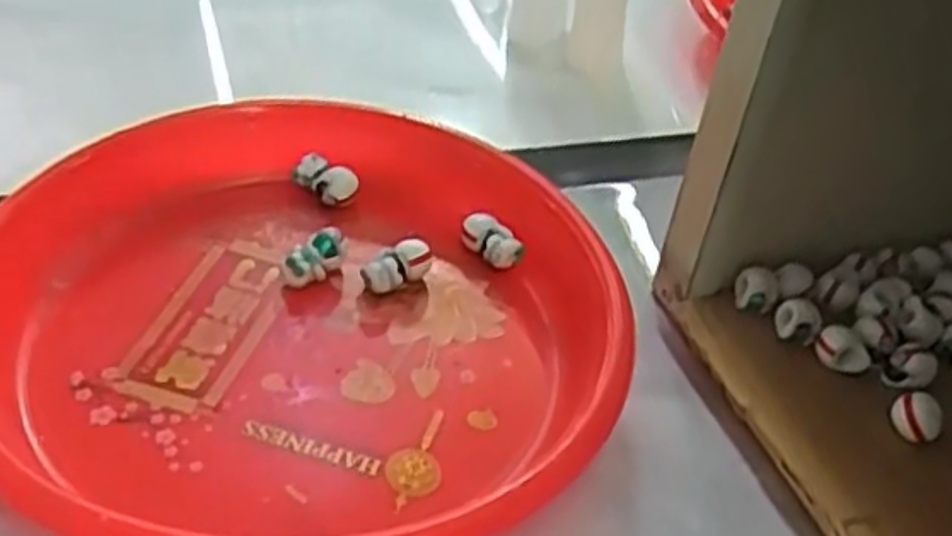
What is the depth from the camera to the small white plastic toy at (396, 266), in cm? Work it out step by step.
Edges: (363, 280), (431, 251)
Actual span across the line of sight ≈ 2.5 cm
Span in pixels = √((431 - 363)² + (280 - 251)²) = 74 px
Focal length ≈ 990 px
Distance from the camera = focal length × actual span / span in pixels = 990 × 2.5 / 74 = 33.4 cm
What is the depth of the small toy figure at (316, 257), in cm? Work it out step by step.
Edges: (283, 280), (344, 237)
Actual span across the line of sight ≈ 2.5 cm
Span in pixels = √((344 - 283)² + (280 - 237)²) = 75 px
Distance from the camera = focal length × actual span / span in pixels = 990 × 2.5 / 75 = 33.0 cm
